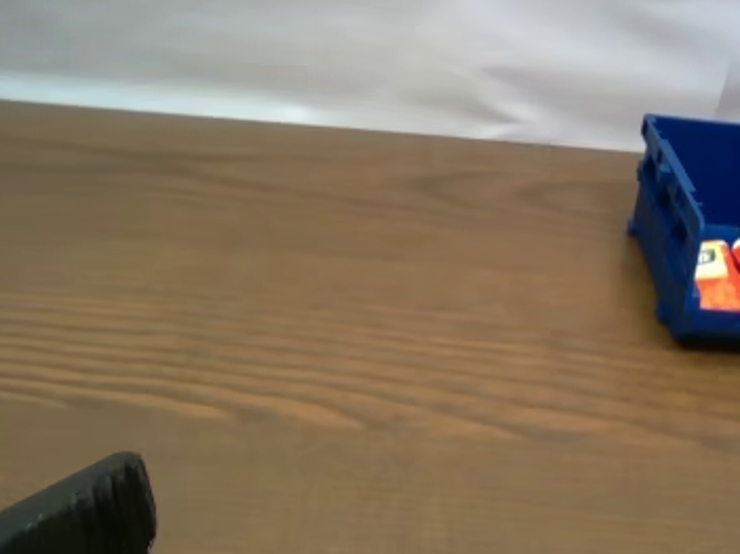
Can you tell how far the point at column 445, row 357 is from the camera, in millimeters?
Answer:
369 mm
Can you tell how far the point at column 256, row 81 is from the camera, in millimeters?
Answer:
613 mm
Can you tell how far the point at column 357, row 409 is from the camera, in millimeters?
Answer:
338 mm
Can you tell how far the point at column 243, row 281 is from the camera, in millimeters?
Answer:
427 mm
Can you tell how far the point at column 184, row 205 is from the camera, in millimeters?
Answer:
504 mm
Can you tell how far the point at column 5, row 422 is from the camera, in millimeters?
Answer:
337 mm
